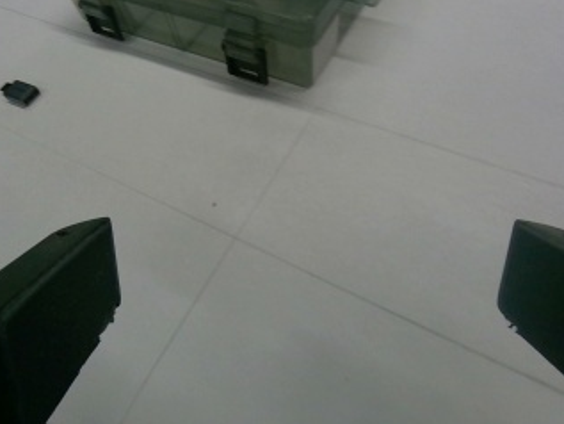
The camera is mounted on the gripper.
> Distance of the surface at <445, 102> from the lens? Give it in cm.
around 22.2 cm
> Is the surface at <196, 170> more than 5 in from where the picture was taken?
yes
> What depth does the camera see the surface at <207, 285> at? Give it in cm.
around 18.3 cm
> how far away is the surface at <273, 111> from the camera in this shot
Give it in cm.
around 23.0 cm
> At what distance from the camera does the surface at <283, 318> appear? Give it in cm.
around 17.3 cm
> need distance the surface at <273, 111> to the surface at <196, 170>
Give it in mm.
around 58 mm
